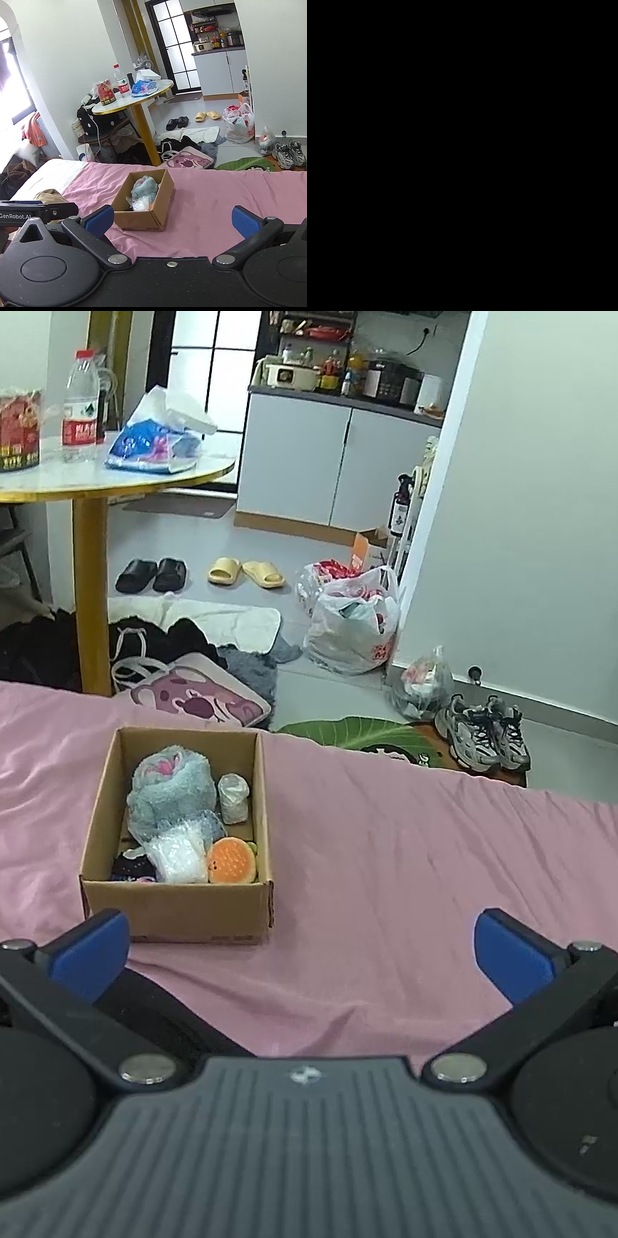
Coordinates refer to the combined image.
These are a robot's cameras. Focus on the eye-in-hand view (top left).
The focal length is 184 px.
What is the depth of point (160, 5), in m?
2.236
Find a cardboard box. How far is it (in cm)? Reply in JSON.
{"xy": [144, 219], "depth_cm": 48.2}
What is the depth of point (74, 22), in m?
1.224
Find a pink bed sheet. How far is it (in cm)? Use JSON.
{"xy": [240, 189], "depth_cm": 55.3}
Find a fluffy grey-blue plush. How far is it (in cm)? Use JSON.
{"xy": [144, 187], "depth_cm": 59.8}
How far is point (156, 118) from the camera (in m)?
2.539
